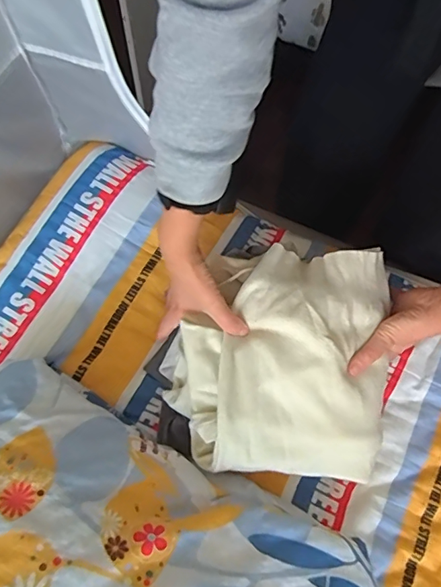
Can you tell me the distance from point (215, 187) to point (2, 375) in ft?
1.147

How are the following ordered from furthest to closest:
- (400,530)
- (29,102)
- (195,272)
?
1. (29,102)
2. (400,530)
3. (195,272)

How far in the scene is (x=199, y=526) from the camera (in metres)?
0.489

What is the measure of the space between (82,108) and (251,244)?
332 mm

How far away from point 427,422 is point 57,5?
704 mm

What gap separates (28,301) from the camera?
0.671m

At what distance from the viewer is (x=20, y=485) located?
18.35 inches

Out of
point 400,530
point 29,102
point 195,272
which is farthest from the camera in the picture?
point 29,102

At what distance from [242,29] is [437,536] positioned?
2.053 ft

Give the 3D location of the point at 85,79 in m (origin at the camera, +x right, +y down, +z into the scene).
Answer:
(-0.190, -0.300, 0.660)

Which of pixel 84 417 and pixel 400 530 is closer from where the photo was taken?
pixel 84 417

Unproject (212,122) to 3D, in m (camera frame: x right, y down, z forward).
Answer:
(-0.006, -0.142, 0.391)

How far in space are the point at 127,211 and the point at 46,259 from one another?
0.139 metres

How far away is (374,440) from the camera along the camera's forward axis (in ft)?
1.771

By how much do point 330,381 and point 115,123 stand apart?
513 mm

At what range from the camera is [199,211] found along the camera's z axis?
471 mm

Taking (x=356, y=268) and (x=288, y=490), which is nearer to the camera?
(x=356, y=268)

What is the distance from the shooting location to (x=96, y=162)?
0.746 metres

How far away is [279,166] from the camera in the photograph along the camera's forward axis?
933mm

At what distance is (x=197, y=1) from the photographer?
1.033 feet

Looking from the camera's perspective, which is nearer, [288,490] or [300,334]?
[300,334]

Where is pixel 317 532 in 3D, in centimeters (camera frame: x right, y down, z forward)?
(10.7, 26.4, 51.9)

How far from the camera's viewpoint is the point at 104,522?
456mm
